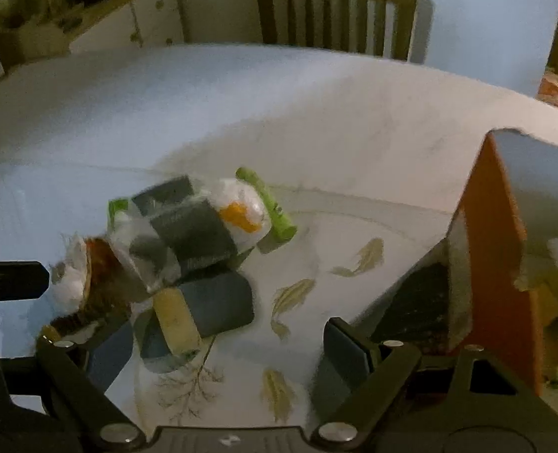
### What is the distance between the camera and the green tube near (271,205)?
Close to 11.8 inches.

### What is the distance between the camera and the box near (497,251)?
Close to 7.2 inches.

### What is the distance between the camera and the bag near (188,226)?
Close to 10.2 inches.

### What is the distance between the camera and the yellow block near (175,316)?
Close to 9.3 inches.

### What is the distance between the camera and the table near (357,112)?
Close to 16.1 inches.

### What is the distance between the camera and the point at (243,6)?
Close to 42.0 inches.

